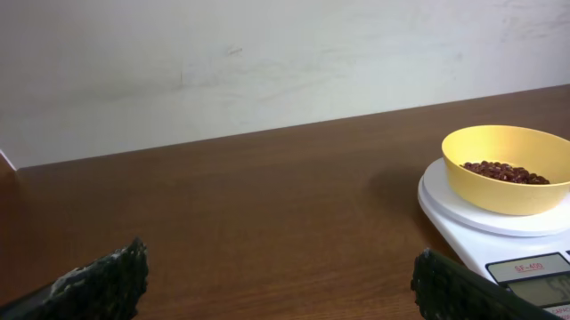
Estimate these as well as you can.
[INFO] the scale at (x=511, y=248) side-to-side offset: Right by 21cm.
[INFO] the bowl at (x=521, y=147) fingertip range: 35cm.
